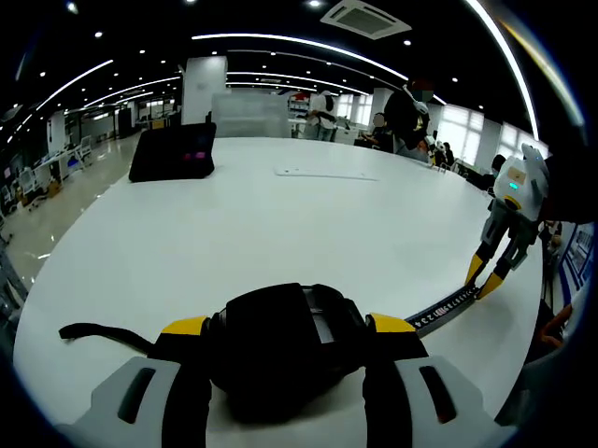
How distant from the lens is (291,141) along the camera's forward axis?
918mm

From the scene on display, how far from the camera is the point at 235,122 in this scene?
0.936 meters

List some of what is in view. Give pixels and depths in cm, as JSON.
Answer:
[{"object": "black tape measure case", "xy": [281, 348], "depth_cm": 6.8}, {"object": "dark blade", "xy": [448, 309], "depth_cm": 15.5}]

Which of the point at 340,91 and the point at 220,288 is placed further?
the point at 340,91

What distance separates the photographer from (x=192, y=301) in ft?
0.520

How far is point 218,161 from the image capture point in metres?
0.521

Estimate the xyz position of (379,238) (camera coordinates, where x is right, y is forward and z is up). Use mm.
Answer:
(130, 279, -17)

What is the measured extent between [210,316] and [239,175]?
0.355 m

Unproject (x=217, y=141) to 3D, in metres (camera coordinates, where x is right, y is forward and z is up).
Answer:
(-0.358, 0.816, 0.403)

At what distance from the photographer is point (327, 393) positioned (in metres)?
0.105

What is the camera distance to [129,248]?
19.4 cm

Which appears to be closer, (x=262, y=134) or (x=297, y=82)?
(x=262, y=134)

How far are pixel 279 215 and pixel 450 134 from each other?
671.9cm

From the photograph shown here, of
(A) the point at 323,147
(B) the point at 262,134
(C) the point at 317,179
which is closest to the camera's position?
(C) the point at 317,179

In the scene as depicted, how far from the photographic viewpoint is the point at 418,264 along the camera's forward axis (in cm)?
23.5

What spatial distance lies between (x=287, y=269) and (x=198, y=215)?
16.6 centimetres

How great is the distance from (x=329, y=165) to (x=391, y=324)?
1.838 ft

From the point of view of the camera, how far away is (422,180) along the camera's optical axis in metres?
0.684
